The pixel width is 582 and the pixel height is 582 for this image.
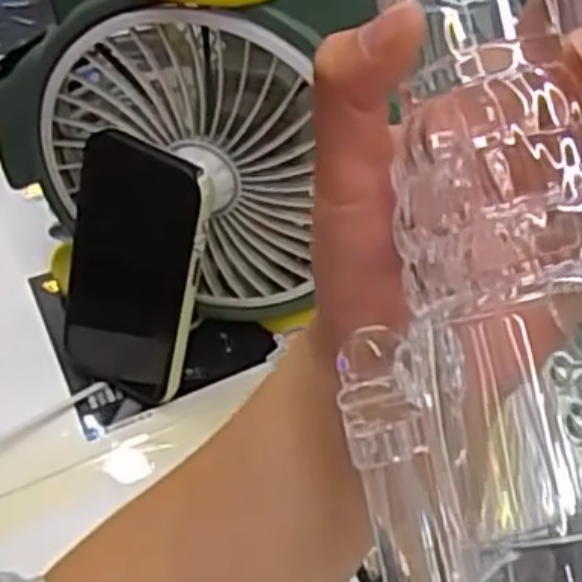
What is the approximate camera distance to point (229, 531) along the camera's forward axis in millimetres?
308

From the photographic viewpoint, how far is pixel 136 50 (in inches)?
18.57

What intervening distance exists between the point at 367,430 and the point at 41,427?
346mm

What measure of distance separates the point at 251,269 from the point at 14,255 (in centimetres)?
19.7

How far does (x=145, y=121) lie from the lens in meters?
0.50

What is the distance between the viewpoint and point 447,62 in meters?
0.19

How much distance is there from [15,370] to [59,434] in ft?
0.35

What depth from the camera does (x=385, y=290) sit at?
23.8 cm

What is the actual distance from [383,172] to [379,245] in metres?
0.02

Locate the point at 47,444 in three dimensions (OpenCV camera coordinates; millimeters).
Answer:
(-128, 80, 535)

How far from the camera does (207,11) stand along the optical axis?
441 millimetres

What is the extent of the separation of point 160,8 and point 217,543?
0.26 metres

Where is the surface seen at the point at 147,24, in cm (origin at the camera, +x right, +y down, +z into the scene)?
(-7.1, -13.4, 45.8)

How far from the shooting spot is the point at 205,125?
1.619 ft

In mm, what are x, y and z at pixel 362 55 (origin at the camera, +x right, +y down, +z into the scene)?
(16, -52, 196)

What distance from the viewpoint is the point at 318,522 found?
288mm

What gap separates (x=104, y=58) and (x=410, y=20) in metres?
0.32

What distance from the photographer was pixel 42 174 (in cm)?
55.0
